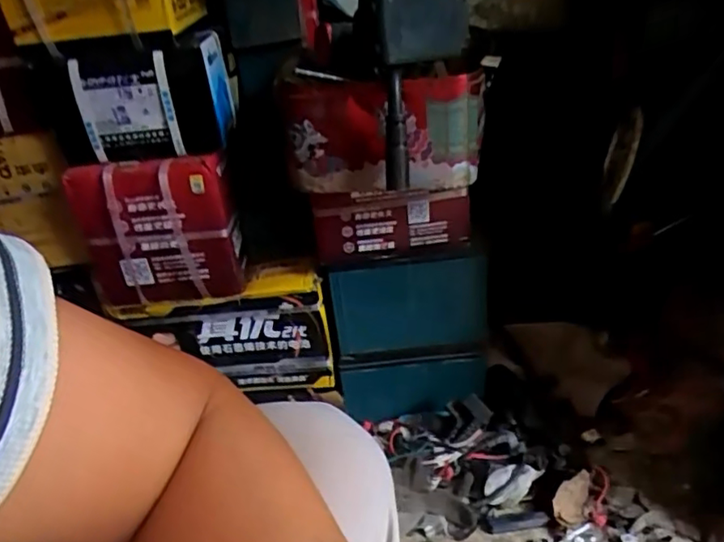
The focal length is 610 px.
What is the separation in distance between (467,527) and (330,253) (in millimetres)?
410

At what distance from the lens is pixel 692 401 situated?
831mm

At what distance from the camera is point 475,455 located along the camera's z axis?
0.87m

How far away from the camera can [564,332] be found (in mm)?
976

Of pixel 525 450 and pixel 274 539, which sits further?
pixel 525 450

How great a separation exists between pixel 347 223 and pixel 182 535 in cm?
55.6

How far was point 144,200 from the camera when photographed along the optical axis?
0.76 metres

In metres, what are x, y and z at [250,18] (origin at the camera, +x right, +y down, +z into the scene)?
(-0.142, -0.322, 0.777)

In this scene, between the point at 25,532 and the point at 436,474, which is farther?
the point at 436,474

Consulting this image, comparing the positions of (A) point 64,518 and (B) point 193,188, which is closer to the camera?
(A) point 64,518

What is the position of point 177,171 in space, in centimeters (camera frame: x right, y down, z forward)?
(-22.5, -12.1, 74.6)

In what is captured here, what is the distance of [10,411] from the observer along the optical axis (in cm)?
20.3

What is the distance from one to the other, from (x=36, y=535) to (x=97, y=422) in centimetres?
4.6

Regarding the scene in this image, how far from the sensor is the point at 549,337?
991 millimetres

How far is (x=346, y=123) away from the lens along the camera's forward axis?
2.213 ft

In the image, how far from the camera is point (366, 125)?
0.67 meters

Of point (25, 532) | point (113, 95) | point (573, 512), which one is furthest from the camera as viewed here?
point (573, 512)

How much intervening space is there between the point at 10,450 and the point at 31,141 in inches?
26.83

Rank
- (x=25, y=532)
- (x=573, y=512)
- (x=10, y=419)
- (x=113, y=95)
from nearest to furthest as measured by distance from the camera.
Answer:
1. (x=10, y=419)
2. (x=25, y=532)
3. (x=113, y=95)
4. (x=573, y=512)

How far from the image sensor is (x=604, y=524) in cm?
80.2

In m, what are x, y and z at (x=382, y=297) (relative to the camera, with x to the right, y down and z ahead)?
(0.030, 0.038, 0.877)

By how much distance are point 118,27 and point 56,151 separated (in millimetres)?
187

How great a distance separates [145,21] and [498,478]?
733 millimetres
